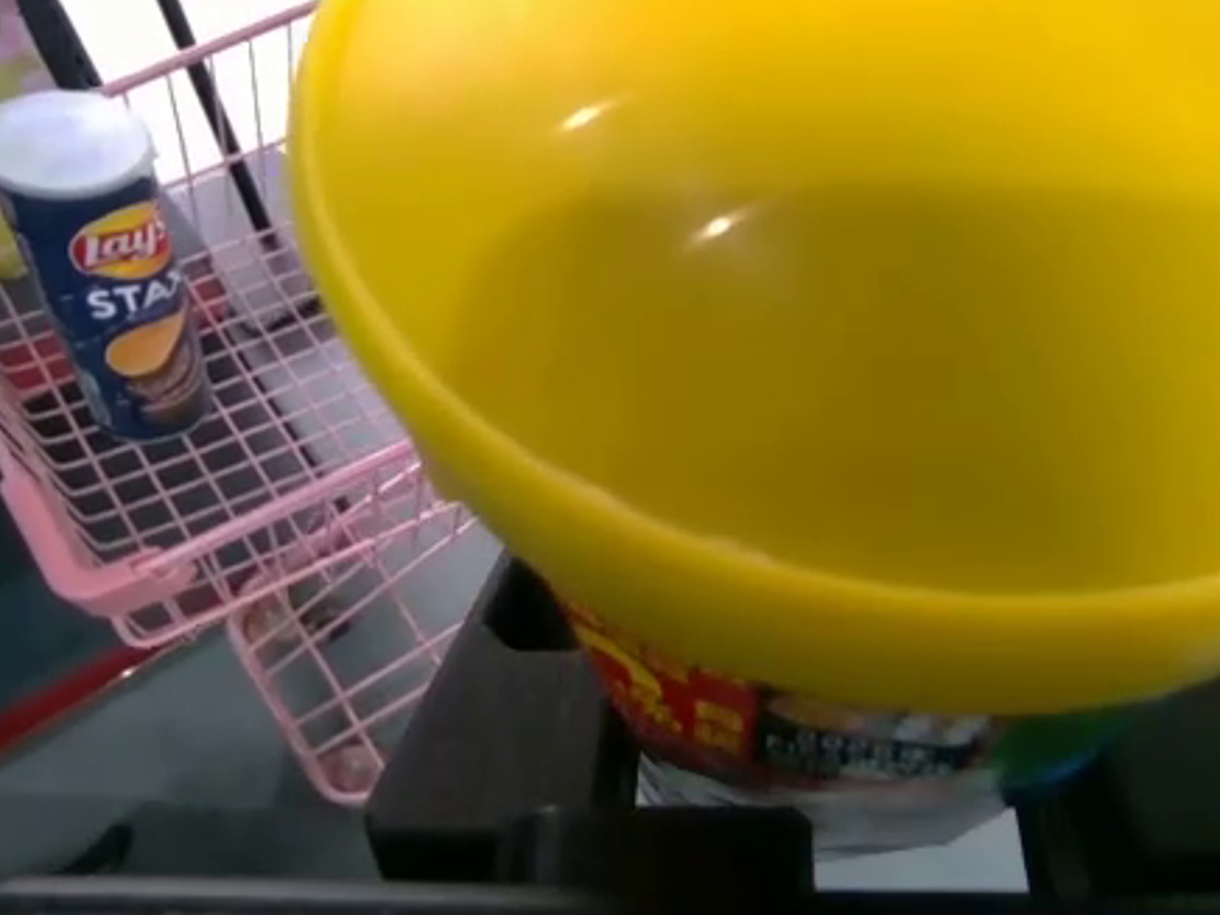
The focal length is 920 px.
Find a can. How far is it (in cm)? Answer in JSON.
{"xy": [65, 149], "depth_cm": 40.1}
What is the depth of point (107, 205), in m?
0.406
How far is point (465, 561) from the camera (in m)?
1.065
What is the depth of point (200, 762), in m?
0.939
